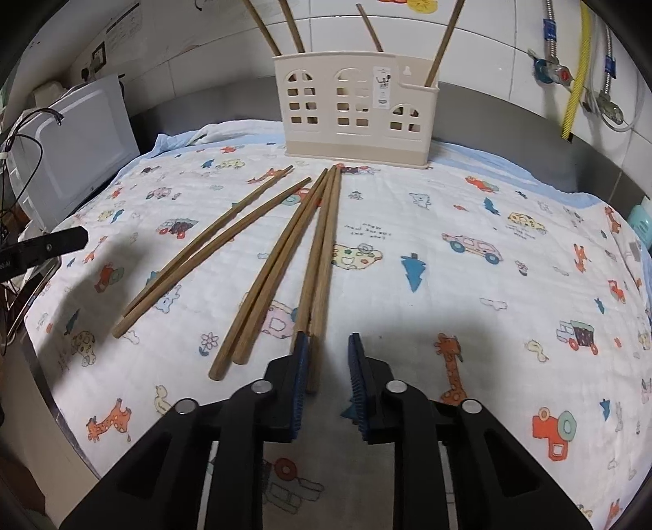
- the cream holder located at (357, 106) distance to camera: 9.2 inches.
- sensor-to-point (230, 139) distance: 15.0 inches.
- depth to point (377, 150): 10.7 inches.
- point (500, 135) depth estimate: 11.1 inches.
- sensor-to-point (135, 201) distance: 10.8 inches.
